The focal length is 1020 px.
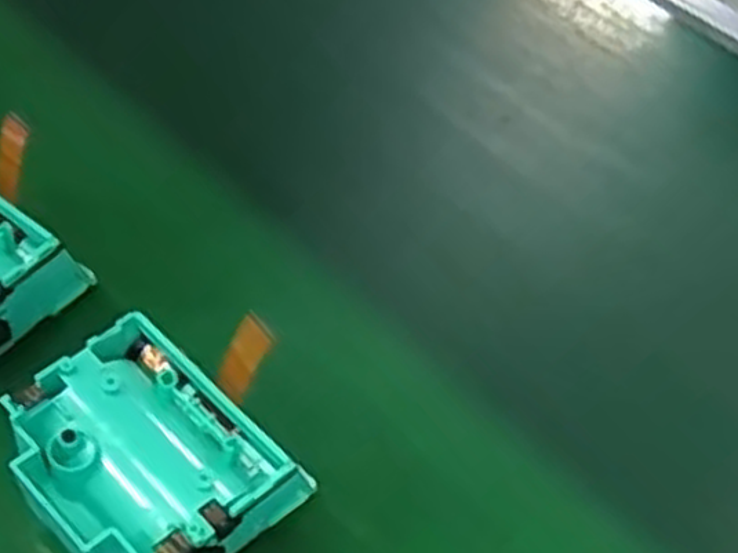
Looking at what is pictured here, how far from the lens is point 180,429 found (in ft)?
0.98

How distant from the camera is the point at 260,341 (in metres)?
0.30

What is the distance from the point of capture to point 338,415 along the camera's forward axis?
35.4 centimetres

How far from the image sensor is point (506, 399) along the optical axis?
4.117ft

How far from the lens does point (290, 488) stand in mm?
322

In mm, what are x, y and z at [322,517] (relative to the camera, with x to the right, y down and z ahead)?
(-15, 79, 331)

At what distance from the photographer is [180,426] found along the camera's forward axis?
0.30 meters

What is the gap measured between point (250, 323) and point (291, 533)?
7.1 cm

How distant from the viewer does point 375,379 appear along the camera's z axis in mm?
378

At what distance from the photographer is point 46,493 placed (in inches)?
11.41

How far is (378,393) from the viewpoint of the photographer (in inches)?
14.67

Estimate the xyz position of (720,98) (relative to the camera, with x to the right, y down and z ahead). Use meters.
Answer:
(0.324, -0.162, 1.083)

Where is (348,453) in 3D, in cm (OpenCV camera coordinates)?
(-0.7, 6.0, 35.0)
